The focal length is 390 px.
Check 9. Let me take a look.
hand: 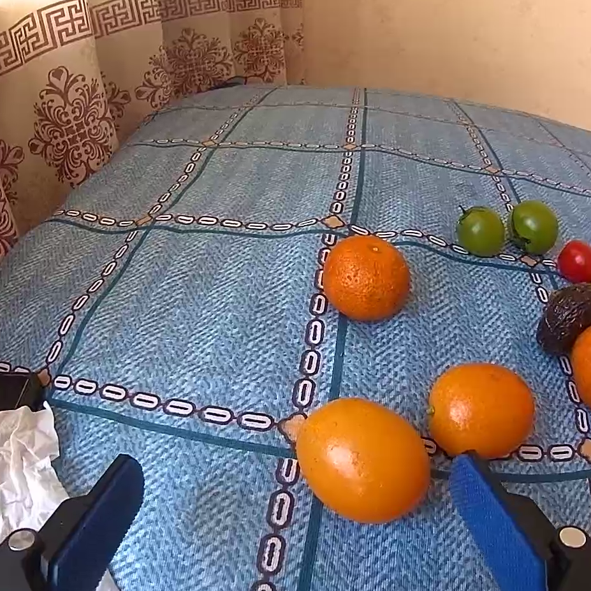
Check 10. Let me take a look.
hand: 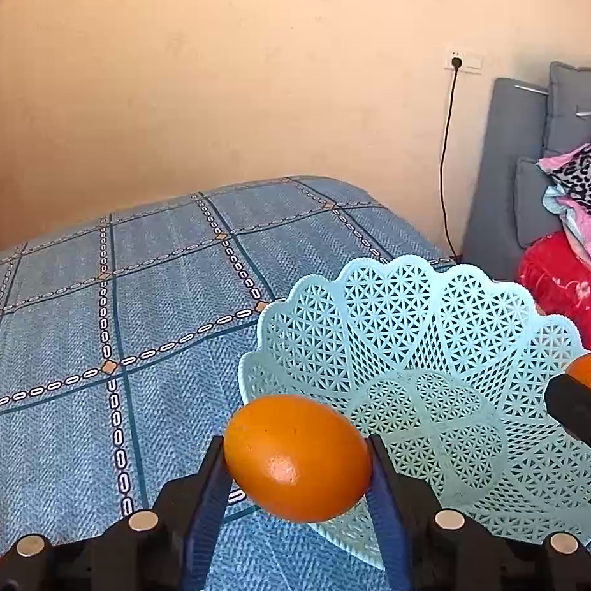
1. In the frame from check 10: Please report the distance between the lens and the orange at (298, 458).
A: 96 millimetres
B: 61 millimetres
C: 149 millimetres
A
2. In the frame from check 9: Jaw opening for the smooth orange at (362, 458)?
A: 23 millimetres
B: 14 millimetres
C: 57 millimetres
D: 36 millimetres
D
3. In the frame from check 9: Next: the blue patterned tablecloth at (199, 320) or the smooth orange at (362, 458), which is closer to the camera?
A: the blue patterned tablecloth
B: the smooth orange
B
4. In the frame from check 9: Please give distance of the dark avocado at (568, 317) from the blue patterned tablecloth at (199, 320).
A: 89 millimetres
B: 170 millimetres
B
